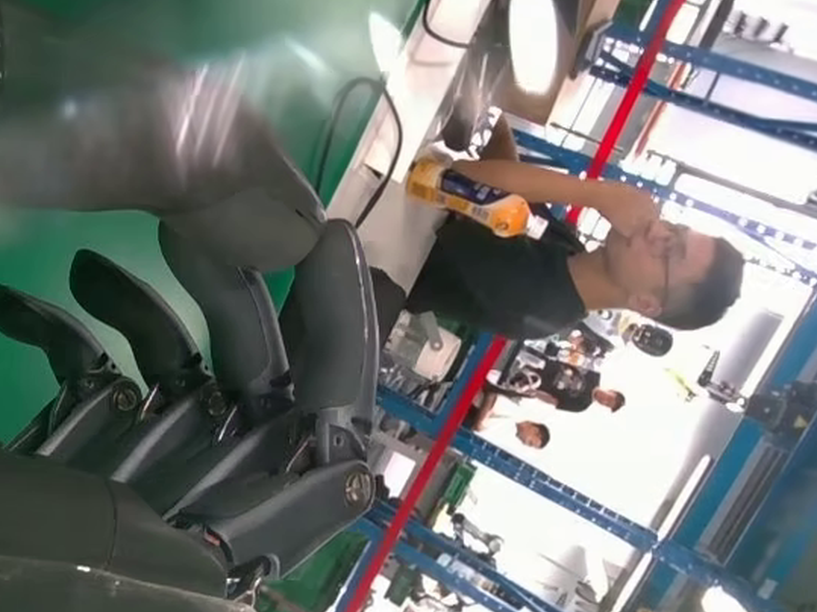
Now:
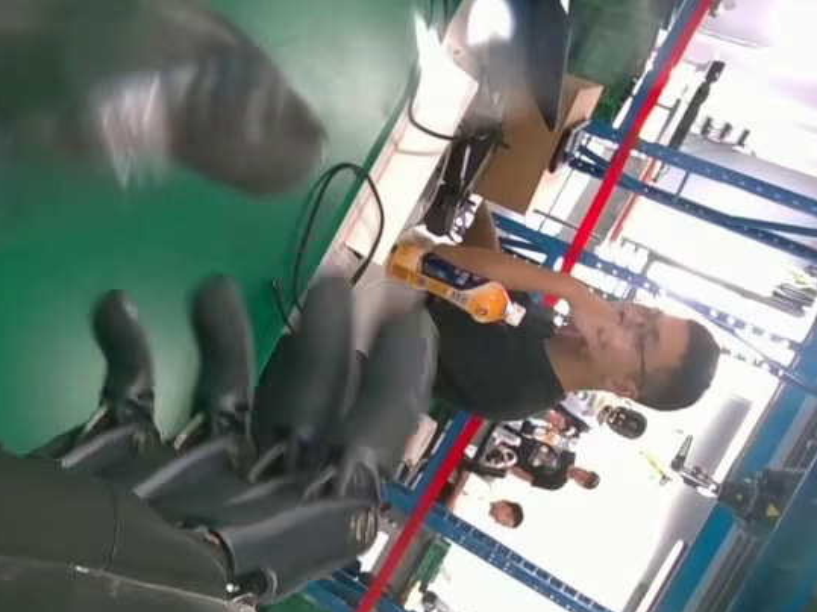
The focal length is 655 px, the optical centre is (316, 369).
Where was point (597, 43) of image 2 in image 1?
out of view
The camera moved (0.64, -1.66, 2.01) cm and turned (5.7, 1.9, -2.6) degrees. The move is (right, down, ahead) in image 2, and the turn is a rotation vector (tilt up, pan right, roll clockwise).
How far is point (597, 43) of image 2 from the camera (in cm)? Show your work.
Match in image 1: out of view, so can't triangulate
Estimated depth ≈ 246.2 cm
